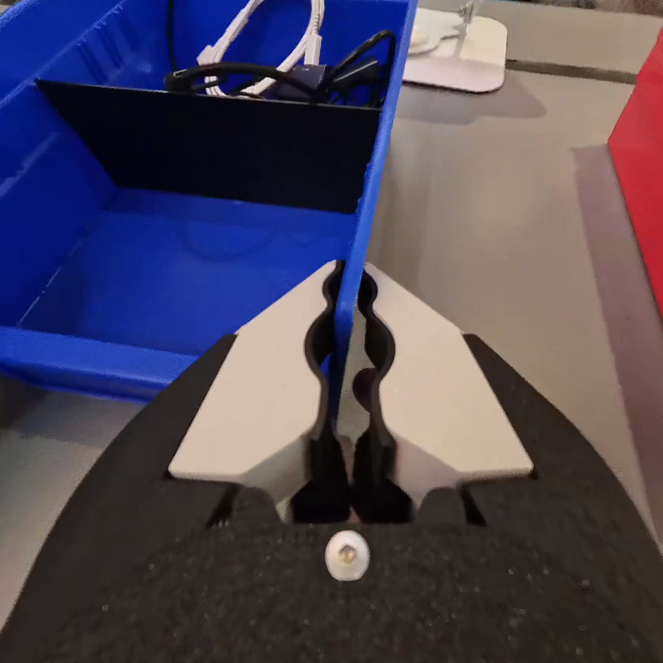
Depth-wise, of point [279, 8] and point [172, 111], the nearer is point [172, 111].
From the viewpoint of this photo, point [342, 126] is 18.7 cm away.
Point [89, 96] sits 20.3 cm from the camera.
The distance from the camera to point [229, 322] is 21.7 cm.
